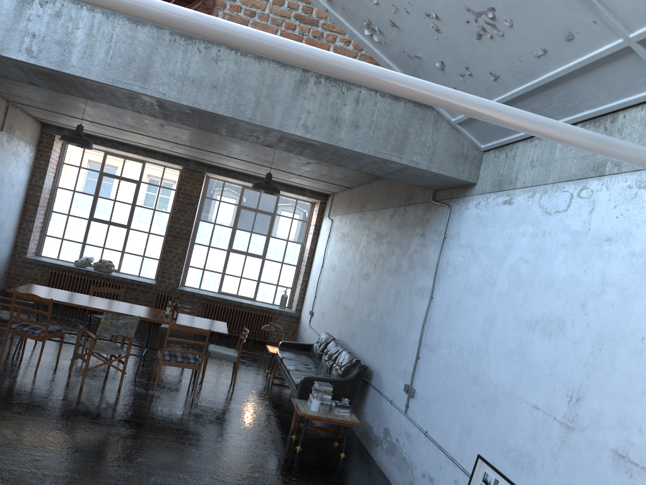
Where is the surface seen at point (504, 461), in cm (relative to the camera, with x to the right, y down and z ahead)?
(140, 170, 433)

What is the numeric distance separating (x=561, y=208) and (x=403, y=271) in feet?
10.8

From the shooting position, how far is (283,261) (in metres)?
14.7

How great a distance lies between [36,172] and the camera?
12.8 meters

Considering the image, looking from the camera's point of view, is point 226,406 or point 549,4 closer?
point 549,4

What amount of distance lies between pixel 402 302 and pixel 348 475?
223 centimetres

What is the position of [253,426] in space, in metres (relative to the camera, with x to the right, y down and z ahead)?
(-0.89, 2.36, 7.17)

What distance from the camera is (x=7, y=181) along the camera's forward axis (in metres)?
11.5

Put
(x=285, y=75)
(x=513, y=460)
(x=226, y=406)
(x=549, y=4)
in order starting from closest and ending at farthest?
(x=549, y=4) < (x=513, y=460) < (x=285, y=75) < (x=226, y=406)

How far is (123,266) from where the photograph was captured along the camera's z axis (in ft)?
45.7

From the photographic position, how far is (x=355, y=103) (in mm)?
5641

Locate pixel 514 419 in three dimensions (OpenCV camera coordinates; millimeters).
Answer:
(1481, 1364, 4328)

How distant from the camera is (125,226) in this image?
45.7ft

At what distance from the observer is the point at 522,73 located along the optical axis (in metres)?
4.36

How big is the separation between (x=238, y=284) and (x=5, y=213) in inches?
217

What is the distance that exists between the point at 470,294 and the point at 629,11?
2.95 metres

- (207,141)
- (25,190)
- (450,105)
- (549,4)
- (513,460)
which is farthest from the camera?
(25,190)

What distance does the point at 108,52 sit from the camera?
518 cm

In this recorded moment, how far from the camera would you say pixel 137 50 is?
5232 millimetres

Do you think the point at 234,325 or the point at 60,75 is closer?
the point at 60,75

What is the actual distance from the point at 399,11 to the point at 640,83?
2037mm

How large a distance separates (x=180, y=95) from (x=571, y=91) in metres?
3.42

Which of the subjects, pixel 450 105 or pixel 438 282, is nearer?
pixel 450 105
